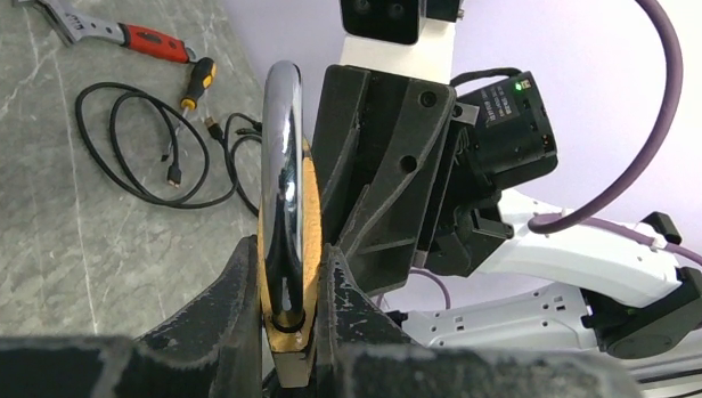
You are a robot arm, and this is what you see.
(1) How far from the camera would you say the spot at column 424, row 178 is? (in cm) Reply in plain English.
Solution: 23.9 cm.
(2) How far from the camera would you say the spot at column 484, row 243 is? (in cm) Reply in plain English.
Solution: 36.9 cm.
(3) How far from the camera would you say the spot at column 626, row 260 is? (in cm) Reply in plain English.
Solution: 42.7 cm.
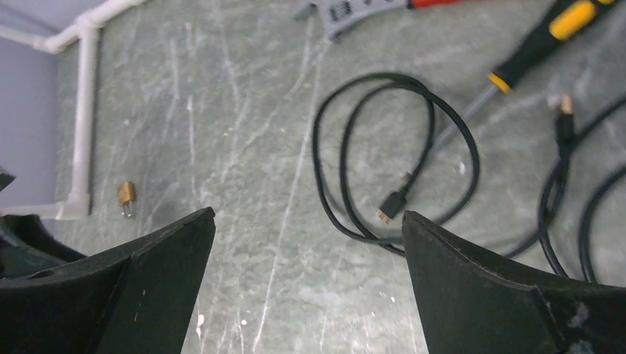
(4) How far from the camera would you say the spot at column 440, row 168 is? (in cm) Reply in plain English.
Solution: 25.8 cm.
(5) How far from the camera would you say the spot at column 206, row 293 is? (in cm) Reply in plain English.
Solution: 40.9 cm.
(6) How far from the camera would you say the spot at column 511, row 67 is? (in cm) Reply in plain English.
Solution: 21.9 cm.
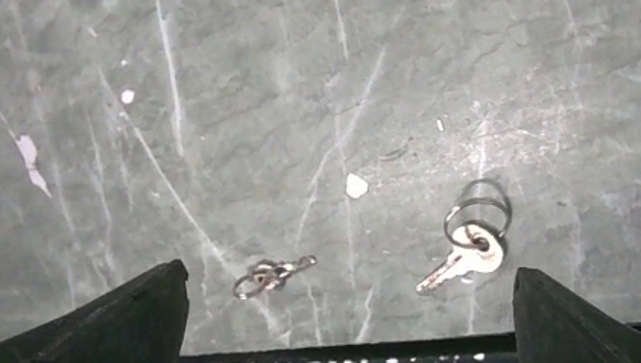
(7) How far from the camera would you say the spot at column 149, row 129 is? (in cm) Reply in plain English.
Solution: 28.7 cm.
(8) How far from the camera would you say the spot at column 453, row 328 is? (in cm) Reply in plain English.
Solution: 26.0 cm.
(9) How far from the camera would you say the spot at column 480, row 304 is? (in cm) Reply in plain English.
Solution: 24.8 cm.
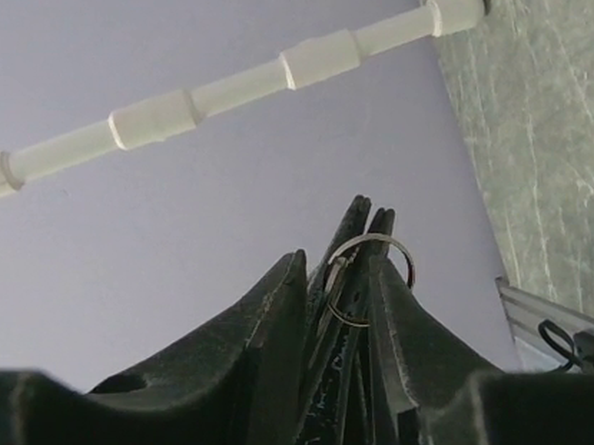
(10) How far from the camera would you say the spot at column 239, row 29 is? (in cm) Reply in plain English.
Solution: 71.0 cm.
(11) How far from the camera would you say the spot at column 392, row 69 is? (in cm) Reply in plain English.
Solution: 72.1 cm.
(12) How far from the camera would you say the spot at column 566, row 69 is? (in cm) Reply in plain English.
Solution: 42.7 cm.
